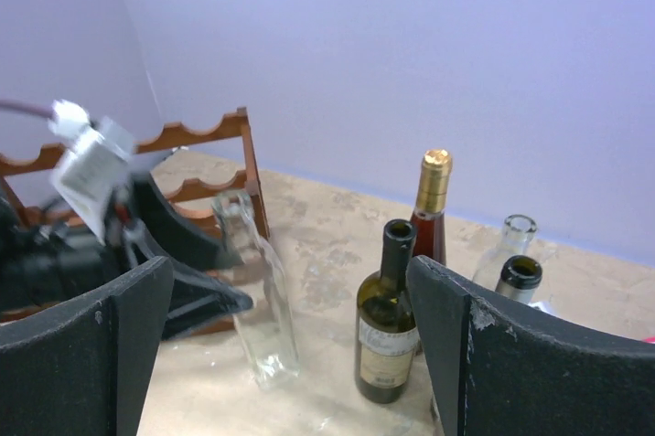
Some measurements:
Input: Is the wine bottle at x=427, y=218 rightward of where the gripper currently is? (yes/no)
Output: yes
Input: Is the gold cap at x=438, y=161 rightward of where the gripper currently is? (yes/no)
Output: yes
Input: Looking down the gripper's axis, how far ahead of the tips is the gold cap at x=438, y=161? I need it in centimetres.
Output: 20.3
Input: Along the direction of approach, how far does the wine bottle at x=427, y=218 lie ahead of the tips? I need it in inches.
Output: 7.4
